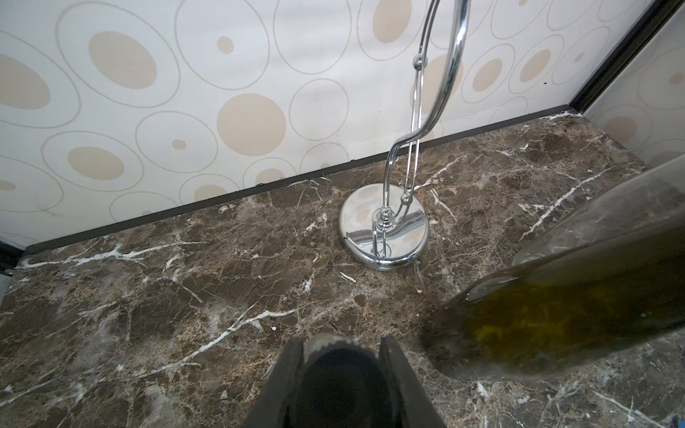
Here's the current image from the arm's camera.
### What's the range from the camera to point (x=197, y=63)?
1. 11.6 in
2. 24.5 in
1

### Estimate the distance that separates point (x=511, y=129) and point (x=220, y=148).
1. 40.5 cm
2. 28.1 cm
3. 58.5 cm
3

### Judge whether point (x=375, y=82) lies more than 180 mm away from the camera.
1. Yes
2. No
1

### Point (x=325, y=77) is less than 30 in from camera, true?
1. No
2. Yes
2

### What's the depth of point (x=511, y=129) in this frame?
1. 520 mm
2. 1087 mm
1

